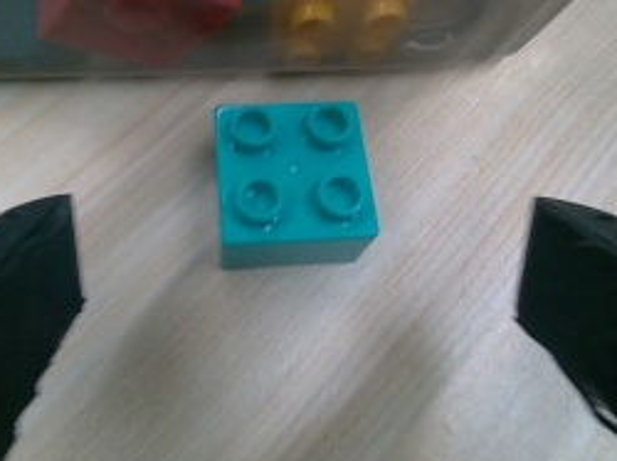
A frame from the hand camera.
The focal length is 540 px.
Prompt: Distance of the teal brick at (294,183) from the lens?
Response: around 11.1 cm

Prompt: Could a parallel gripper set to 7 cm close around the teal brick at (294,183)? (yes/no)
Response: yes

